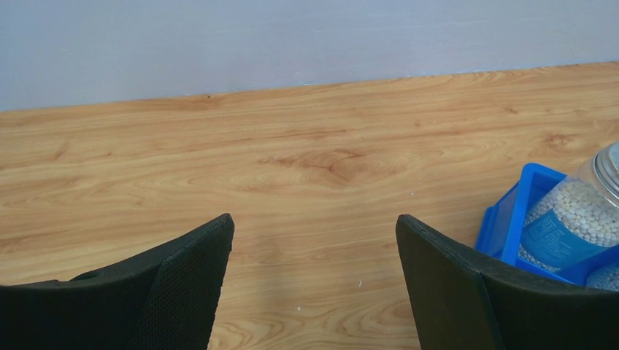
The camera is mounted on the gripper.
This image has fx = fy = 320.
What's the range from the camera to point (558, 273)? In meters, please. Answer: 0.317m.
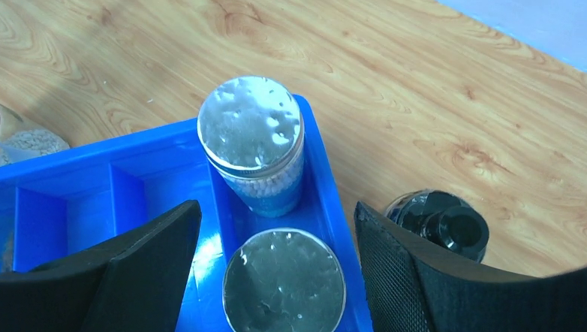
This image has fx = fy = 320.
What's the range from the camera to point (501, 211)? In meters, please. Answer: 0.303m.
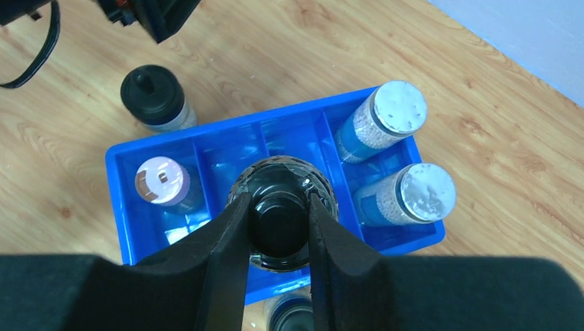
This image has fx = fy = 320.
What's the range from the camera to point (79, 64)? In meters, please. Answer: 0.443m.
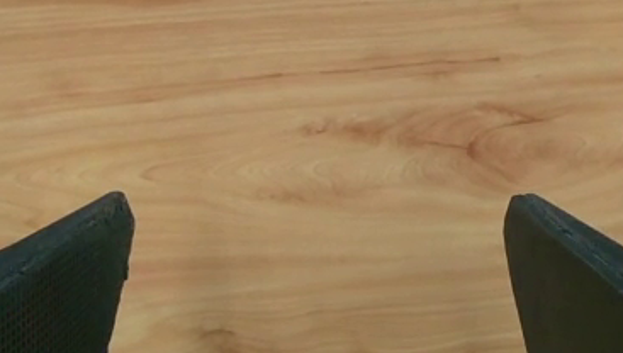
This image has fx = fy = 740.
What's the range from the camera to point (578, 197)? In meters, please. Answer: 0.370m.
